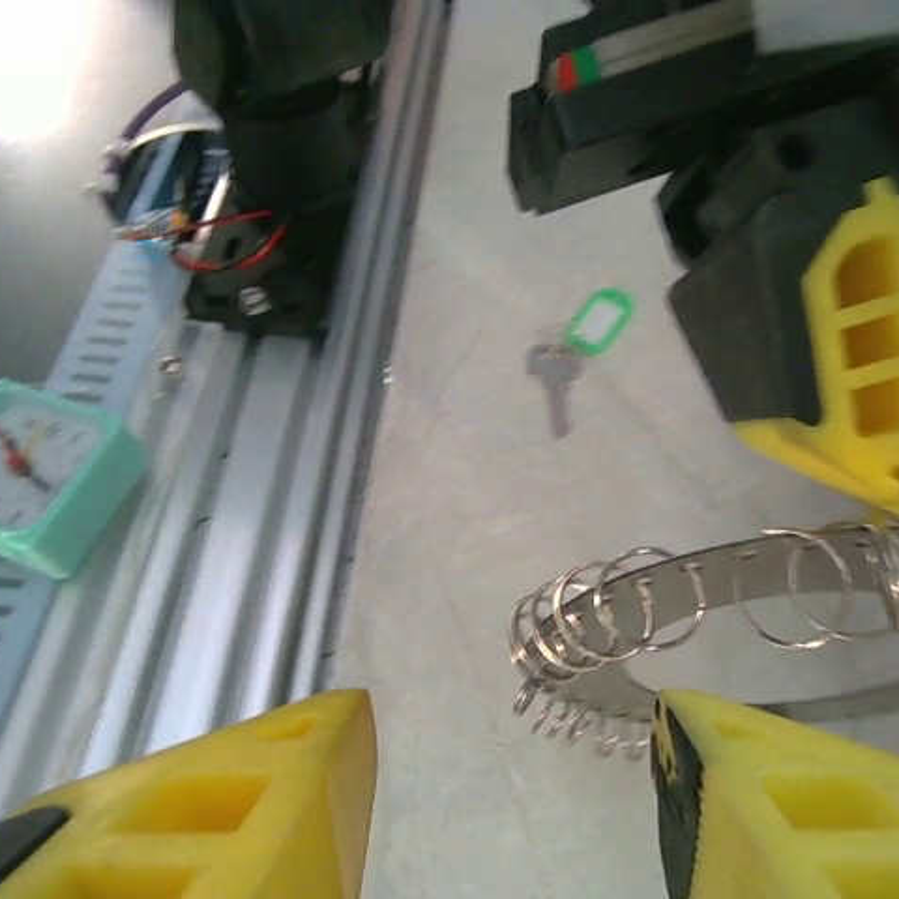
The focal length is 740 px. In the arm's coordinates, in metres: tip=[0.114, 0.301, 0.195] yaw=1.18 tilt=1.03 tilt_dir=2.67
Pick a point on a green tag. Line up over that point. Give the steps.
Green tag: at (605, 313)
Spot straight below the gripper: (440, 847)
Error right in the image ≈ 0.076 m
Error up in the image ≈ 0.244 m
Image right, in the arm's axes = (cos(yaw), sin(yaw)) = (cos(1.18), sin(1.18)) = (0.381, 0.925)
Image up, in the arm's axes = (-sin(yaw), cos(yaw)) = (-0.925, 0.381)
Move = error right × image right + error up × image up = 0.076 × (0.381, 0.925) + 0.244 × (-0.925, 0.381) = (-0.197, 0.163) m
Goal = tip + move = (0.114, 0.301) + (-0.197, 0.163) = (-0.083, 0.464) m
Length of the move = √((-0.197)² + 0.163²) = 0.256 m
Lined up before the move (within 0.02 m)? 0.256 ≥ 0.02, so no
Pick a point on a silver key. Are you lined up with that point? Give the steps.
Silver key: at (555, 364)
Spot straight below the gripper: (440, 847)
Error right in the image ≈ 0.048 m
Error up in the image ≈ 0.209 m
Image right, in the arm's axes = (cos(yaw), sin(yaw)) = (cos(1.18), sin(1.18)) = (0.381, 0.925)
Image up, in the arm's axes = (-sin(yaw), cos(yaw)) = (-0.925, 0.381)
Move = error right × image right + error up × image up = 0.048 × (0.381, 0.925) + 0.209 × (-0.925, 0.381) = (-0.175, 0.124) m
Goal = tip + move = (0.114, 0.301) + (-0.175, 0.124) = (-0.061, 0.425) m
Length of the move = √((-0.175)² + 0.124²) = 0.214 m
Lined up (within 0.02 m)? 0.214 ≥ 0.02, so no
